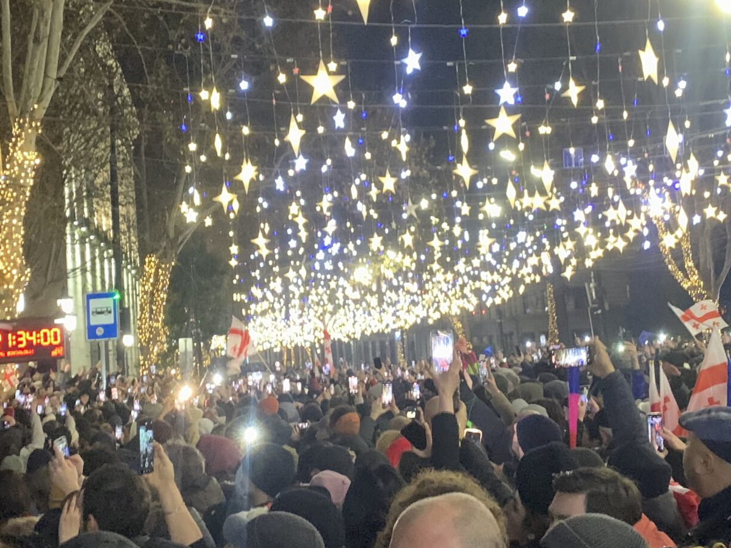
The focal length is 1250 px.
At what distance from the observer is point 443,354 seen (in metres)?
10.4

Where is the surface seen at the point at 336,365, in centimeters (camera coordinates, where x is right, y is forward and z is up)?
(-175, 7535, -547)

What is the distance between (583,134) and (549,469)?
47.2 metres

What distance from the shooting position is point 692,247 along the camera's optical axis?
2333 inches

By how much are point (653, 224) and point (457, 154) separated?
10050 mm

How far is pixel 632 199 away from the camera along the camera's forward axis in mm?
55113

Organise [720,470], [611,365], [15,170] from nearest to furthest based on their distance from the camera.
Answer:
[720,470], [611,365], [15,170]

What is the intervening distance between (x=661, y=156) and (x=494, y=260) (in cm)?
2283

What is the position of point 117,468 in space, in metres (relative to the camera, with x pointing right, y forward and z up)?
(-1.03, 5.24, -0.81)

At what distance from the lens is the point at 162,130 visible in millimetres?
31801

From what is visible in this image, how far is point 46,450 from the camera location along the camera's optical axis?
30.1 ft

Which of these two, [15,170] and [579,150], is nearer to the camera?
[15,170]

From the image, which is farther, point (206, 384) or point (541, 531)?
point (206, 384)

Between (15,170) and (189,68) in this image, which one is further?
(189,68)

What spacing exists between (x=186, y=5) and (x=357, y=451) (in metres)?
13.7

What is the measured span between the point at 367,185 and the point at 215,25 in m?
22.9

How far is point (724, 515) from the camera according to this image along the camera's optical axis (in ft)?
16.6

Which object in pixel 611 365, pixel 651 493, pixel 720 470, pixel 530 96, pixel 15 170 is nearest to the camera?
pixel 720 470

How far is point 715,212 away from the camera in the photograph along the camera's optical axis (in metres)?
48.2

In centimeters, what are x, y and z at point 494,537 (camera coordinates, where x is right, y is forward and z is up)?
(35, 350, -72)

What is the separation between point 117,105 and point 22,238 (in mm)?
13356

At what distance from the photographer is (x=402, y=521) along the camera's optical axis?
359 cm

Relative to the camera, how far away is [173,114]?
93.9 ft
